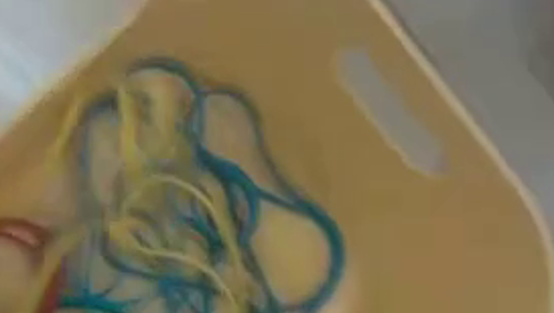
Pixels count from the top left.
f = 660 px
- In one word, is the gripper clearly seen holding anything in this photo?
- No
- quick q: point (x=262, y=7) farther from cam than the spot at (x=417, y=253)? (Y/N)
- N.
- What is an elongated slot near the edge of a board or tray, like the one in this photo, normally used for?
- It normally serves as a handle for gripping and carrying the item.
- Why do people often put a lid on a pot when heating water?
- A lid traps heat and steam, so the water boils sooner.
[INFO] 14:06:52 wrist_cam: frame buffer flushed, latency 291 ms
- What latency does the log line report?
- 291 ms
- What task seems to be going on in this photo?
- Possibly handling tangled, stringy loops
